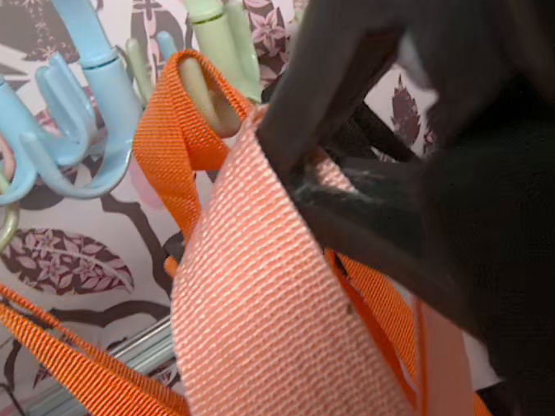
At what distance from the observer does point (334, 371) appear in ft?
0.294

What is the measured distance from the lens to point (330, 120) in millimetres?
87

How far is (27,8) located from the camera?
0.486m

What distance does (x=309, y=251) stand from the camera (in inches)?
3.65

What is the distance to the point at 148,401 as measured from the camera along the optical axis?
7.60 inches

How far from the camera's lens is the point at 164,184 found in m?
0.230

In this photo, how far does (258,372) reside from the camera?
9.4cm

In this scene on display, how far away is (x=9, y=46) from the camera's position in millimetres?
489

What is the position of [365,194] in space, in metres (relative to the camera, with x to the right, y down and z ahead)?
(0.016, -0.002, 0.092)

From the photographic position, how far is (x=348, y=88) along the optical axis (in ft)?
0.258

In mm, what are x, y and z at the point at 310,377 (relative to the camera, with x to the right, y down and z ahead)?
(6, 25, 90)
